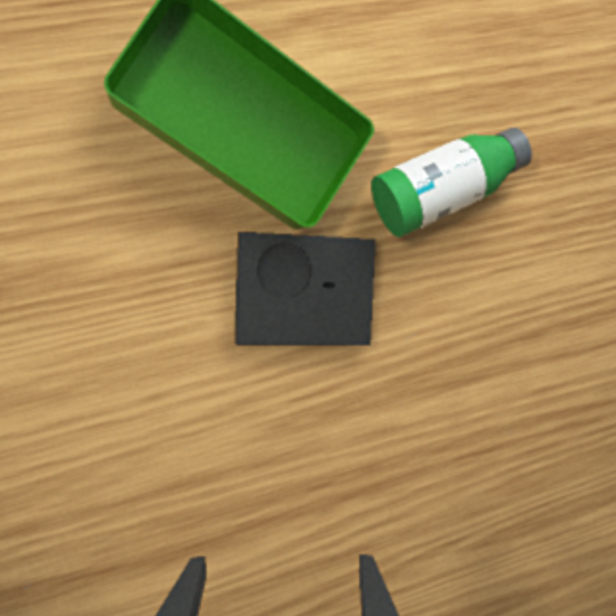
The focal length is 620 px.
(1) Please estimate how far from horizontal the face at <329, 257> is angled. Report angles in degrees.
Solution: 0
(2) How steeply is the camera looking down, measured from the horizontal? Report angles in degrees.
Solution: 77
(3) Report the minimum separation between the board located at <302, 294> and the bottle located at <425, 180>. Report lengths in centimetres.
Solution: 1.3
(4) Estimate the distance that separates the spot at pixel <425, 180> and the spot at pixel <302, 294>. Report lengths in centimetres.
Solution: 11.1
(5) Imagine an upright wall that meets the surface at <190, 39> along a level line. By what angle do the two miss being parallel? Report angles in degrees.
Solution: 90
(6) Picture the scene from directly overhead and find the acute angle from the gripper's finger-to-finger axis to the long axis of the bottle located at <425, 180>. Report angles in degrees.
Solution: 24
